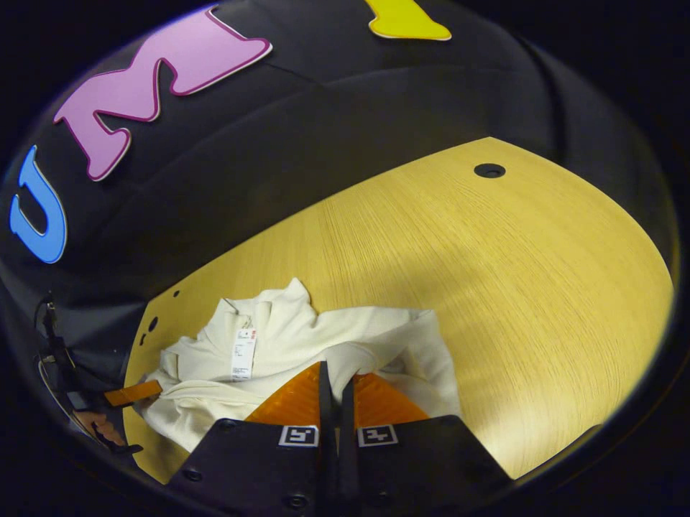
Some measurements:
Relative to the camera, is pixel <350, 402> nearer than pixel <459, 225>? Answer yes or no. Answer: yes
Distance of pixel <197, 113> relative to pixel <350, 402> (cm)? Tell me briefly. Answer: Straight-line distance, pixel <350, 402> to pixel <197, 113>: 39.3cm.
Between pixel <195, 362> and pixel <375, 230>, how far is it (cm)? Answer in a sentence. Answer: The distance from pixel <375, 230> to pixel <195, 362> is 34.3cm.
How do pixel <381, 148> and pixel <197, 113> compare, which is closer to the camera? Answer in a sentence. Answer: Measured from the camera, the closer of pixel <381, 148> and pixel <197, 113> is pixel <197, 113>.
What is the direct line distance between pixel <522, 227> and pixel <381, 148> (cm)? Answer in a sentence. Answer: The distance from pixel <522, 227> to pixel <381, 148> is 28.3cm.
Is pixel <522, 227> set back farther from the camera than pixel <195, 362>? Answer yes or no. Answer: no
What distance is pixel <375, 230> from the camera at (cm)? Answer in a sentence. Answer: Relative to the camera, pixel <375, 230> sits at a depth of 30.8cm.
